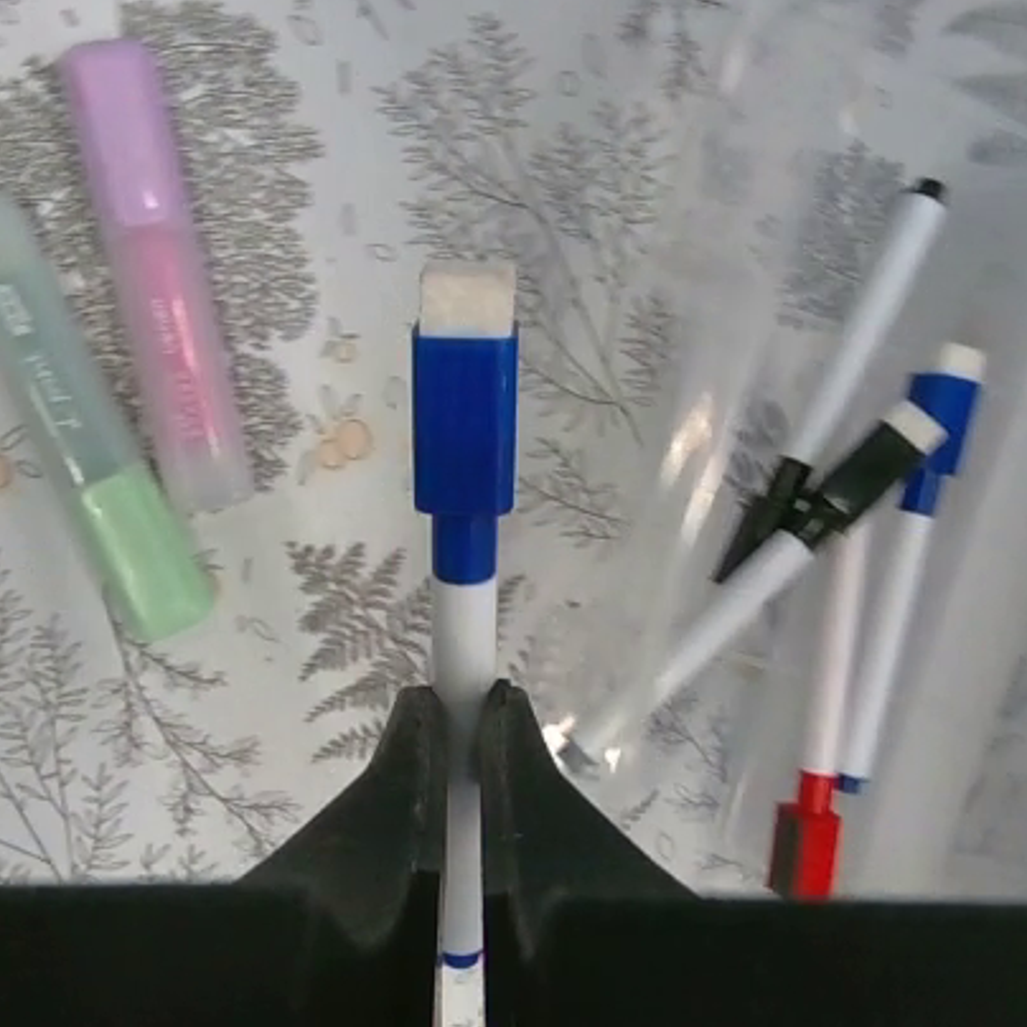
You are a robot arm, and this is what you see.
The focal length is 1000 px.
In terms of width, is the pink highlighter located at <113, 74> larger than 1 cm?

Yes.

Which way should someone move the pink highlighter located at <113, 74> so it appears centred left-to-right in the photo, with the camera unchanged?

Right.

